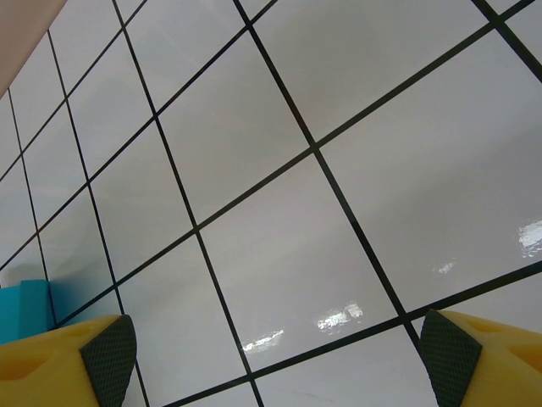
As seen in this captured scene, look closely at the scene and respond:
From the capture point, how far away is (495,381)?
0.208ft

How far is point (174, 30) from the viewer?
0.258 m

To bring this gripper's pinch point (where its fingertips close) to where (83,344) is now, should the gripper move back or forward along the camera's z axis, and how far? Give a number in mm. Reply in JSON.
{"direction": "back", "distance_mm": 21}

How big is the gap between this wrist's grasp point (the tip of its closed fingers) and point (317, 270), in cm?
9.4

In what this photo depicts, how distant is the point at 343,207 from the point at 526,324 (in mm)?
92

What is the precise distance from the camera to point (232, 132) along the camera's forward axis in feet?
0.726

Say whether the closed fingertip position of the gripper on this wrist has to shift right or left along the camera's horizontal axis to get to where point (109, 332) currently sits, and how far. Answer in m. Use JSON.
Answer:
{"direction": "left", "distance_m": 0.041}

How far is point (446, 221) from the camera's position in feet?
0.502

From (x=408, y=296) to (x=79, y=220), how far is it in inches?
11.26

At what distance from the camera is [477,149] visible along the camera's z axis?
0.488 feet

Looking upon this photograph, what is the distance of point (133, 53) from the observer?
0.928ft

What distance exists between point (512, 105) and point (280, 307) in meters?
0.151

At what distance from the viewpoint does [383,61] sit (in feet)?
0.569

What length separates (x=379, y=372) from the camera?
16.3 centimetres

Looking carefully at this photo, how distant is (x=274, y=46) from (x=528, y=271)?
0.589 feet

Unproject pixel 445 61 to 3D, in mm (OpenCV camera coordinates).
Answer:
(83, -69, 158)

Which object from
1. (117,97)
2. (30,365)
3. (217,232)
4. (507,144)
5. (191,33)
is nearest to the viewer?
(30,365)

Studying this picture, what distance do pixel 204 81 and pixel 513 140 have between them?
0.189 metres

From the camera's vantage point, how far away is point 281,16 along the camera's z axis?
0.208 metres

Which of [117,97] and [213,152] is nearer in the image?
[213,152]

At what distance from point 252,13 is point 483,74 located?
0.146 m

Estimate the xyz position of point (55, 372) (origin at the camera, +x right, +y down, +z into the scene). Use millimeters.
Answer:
(-41, 31, 63)

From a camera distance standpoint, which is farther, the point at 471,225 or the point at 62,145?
the point at 62,145

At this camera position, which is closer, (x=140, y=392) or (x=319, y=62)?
(x=319, y=62)

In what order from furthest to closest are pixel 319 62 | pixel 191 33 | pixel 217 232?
pixel 191 33, pixel 217 232, pixel 319 62

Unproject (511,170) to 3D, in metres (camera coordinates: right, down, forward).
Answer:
(0.103, -0.016, 0.142)

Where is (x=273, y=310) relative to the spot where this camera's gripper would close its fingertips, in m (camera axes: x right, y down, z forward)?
(-0.001, 0.026, 0.103)
